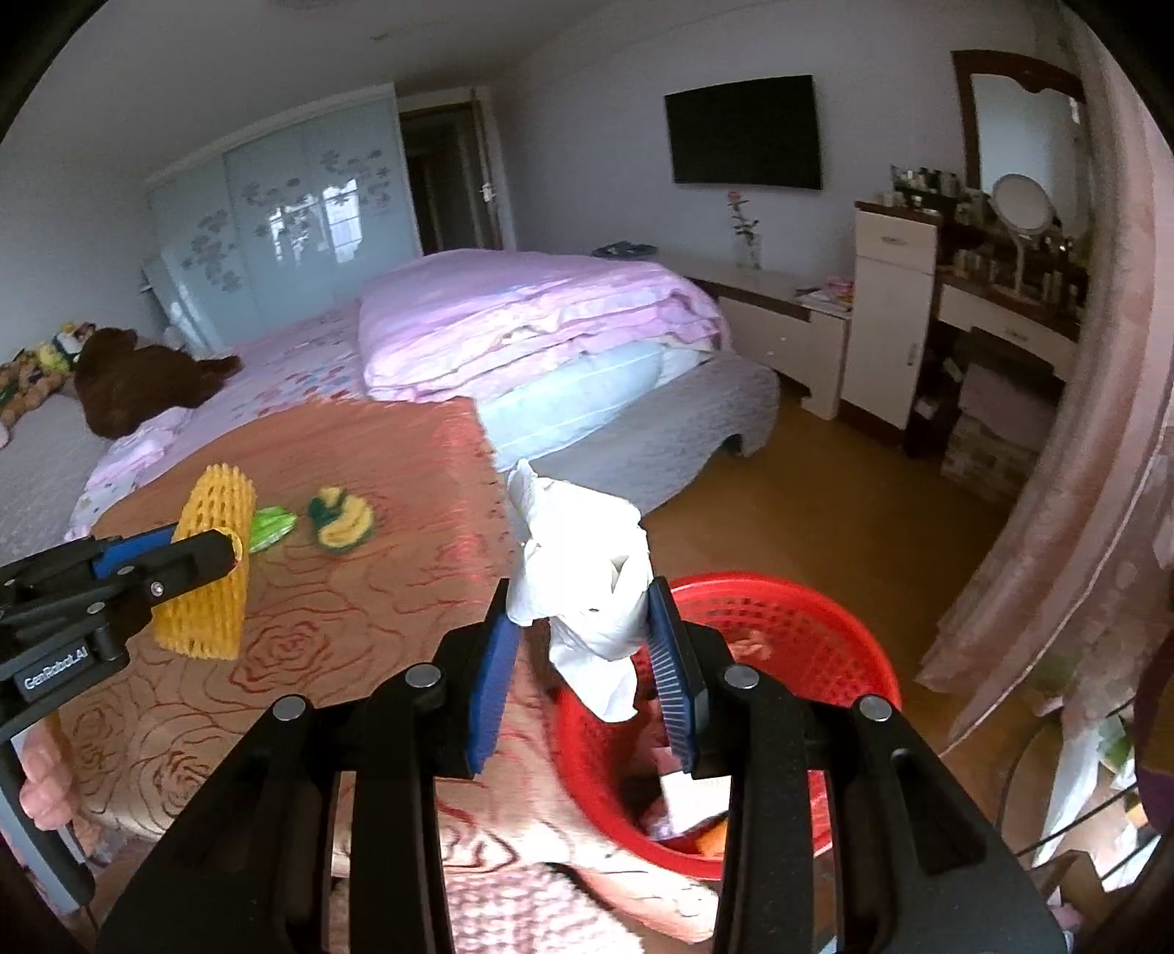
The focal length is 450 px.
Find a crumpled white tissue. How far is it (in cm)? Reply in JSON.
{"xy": [579, 579], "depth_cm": 10.0}
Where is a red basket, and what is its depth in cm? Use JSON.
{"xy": [829, 632], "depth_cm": 26.6}
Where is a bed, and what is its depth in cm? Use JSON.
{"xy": [381, 470], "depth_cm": 38.2}
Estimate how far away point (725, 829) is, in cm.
23.4
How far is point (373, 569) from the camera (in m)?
0.281
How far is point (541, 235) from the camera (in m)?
3.560
